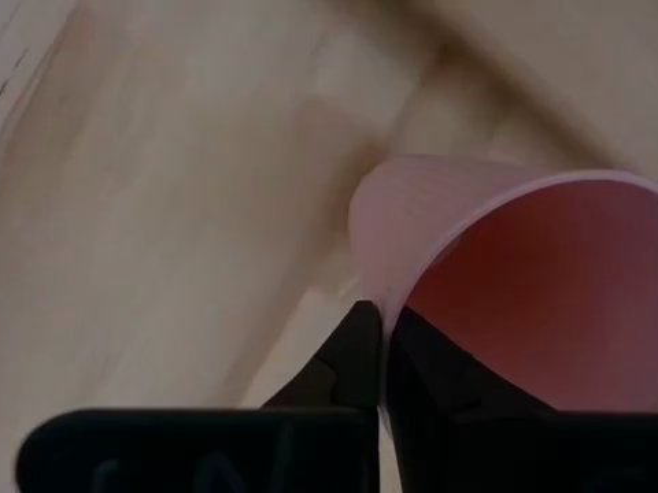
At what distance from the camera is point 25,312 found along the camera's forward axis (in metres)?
0.194

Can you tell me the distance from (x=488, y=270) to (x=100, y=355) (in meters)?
0.174

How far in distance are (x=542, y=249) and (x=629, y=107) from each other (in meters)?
0.096

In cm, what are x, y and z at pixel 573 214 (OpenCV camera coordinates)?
(7.3, -1.0, 12.9)

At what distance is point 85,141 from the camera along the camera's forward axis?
184mm

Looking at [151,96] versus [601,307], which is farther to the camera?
[151,96]

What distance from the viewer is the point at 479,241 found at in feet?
0.573

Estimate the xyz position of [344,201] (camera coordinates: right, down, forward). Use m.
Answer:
(0.008, -0.021, 0.213)

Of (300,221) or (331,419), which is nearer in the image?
(331,419)

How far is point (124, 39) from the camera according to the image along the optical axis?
0.588 feet

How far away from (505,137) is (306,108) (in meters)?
0.102

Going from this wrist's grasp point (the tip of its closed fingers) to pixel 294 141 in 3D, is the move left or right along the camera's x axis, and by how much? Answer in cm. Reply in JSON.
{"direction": "left", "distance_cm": 2.9}

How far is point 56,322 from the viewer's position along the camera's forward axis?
19.7 centimetres

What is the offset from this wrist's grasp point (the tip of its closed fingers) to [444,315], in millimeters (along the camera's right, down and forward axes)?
(33, 7, 66)

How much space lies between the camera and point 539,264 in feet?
0.489

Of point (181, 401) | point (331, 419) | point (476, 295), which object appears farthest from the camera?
point (181, 401)

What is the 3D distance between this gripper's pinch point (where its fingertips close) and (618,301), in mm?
70

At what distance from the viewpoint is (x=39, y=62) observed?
175 mm

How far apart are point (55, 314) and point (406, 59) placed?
0.637ft

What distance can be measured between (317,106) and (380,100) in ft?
0.098

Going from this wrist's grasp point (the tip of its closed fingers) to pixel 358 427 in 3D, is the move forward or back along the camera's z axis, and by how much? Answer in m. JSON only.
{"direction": "back", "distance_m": 0.073}

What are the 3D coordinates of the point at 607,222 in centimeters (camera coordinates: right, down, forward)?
(7.6, -0.7, 11.8)

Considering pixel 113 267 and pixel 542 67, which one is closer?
pixel 542 67

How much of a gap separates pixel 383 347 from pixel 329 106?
0.468 ft

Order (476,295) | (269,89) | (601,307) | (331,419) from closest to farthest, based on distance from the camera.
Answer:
(331,419)
(601,307)
(476,295)
(269,89)

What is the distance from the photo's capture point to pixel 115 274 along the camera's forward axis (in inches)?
7.80

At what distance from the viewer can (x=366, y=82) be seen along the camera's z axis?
0.665ft
